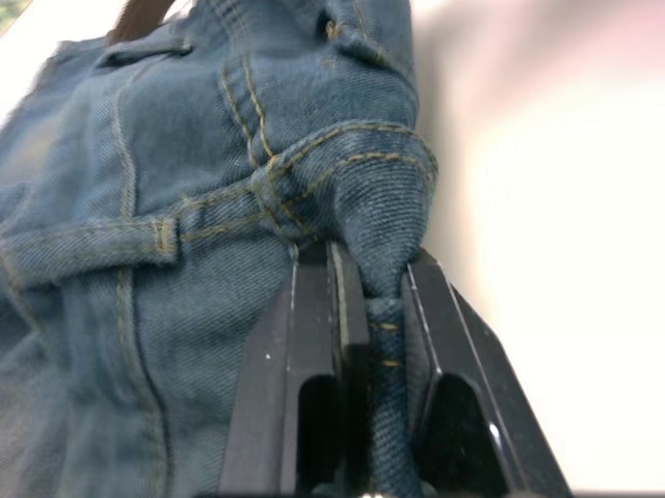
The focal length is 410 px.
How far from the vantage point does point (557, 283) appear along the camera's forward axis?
0.363ft

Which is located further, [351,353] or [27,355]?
[27,355]

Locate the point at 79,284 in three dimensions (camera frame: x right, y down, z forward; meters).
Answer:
(-0.067, 0.010, 0.109)

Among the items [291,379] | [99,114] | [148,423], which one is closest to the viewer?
[291,379]

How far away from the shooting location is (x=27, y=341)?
122mm

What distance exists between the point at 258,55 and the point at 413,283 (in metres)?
0.089

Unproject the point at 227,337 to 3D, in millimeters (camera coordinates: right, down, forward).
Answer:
(-24, 21, 95)

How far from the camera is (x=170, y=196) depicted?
111 mm

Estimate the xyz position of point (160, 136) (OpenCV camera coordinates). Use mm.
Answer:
(-50, -33, 122)

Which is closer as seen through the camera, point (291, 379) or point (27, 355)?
point (291, 379)

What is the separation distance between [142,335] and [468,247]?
9.4 centimetres

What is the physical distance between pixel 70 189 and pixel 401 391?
0.115m

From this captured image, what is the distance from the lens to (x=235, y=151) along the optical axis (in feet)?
0.360

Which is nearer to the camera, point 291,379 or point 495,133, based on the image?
point 291,379

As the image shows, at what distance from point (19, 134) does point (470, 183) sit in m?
0.228

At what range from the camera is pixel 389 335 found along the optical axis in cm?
7.0

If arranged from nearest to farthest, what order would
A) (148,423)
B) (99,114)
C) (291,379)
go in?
(291,379) < (148,423) < (99,114)

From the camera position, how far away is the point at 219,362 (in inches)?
3.73

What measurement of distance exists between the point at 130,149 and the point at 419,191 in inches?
3.55

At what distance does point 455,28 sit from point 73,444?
0.694 feet

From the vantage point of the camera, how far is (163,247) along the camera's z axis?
0.340ft

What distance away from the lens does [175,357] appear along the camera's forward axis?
0.099 meters

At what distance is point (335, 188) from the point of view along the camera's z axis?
3.37 inches
